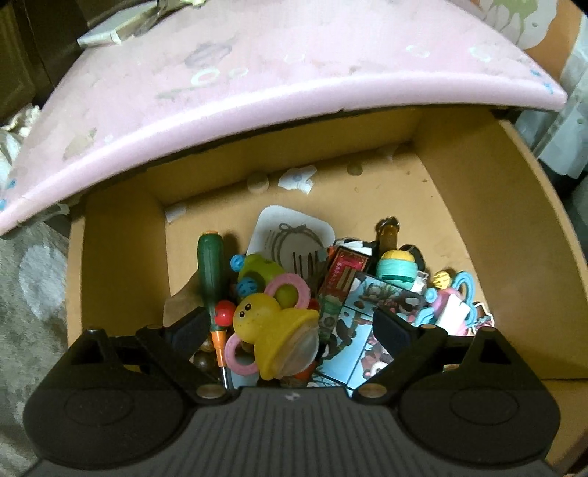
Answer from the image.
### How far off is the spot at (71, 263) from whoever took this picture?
150 mm

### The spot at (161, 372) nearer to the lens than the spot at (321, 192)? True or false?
true

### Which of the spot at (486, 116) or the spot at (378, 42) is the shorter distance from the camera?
the spot at (378, 42)

